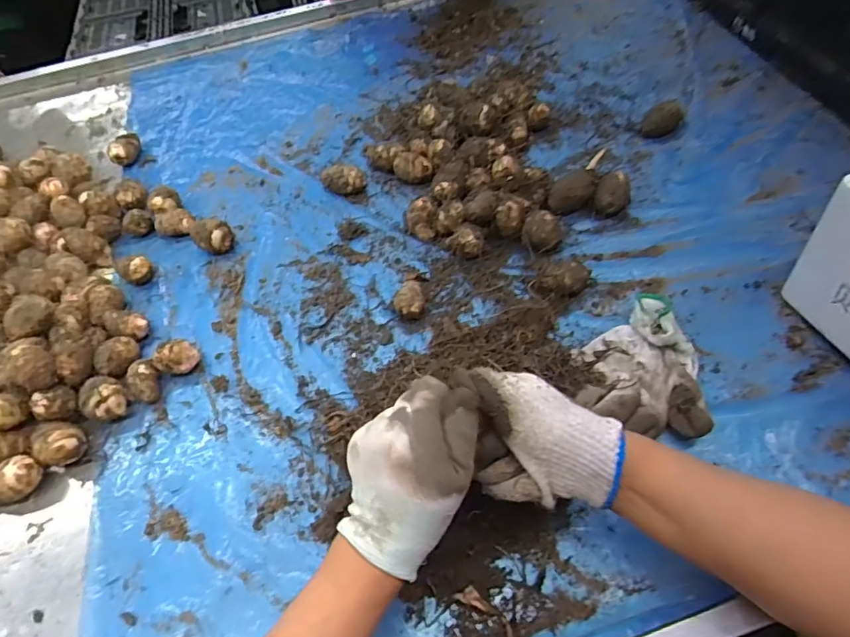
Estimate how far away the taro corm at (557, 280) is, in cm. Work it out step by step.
Edge pixels: (534, 279), (591, 279)
Real size ≈ 5.9 cm
Apparent size = 591 − 534 = 57 px
Focal length ≈ 520 px
Distance from the camera = focal length × real size ÷ apparent size = 520 × 5.9 ÷ 57 = 53.8 cm
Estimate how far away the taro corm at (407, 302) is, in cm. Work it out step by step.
Edge pixels: (409, 279), (409, 320)
Real size ≈ 4.3 cm
Apparent size = 320 − 279 = 41 px
Distance from the camera = focal length × real size ÷ apparent size = 520 × 4.3 ÷ 41 = 54.5 cm
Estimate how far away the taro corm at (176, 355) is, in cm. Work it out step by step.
Edge pixels: (151, 357), (201, 357)
Real size ≈ 5.0 cm
Apparent size = 201 − 151 = 50 px
Distance from the camera = focal length × real size ÷ apparent size = 520 × 5.0 ÷ 50 = 52.0 cm
